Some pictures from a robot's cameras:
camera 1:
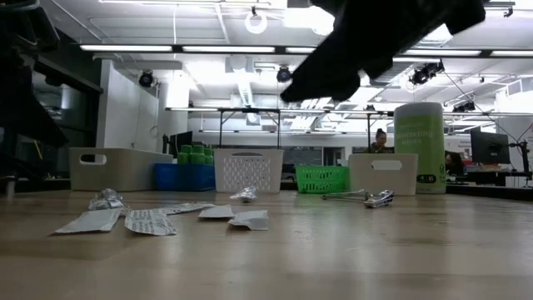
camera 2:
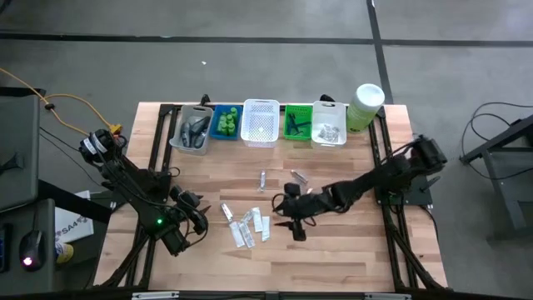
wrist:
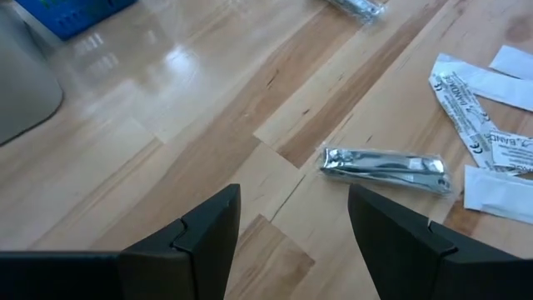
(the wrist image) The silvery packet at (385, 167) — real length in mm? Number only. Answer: 80
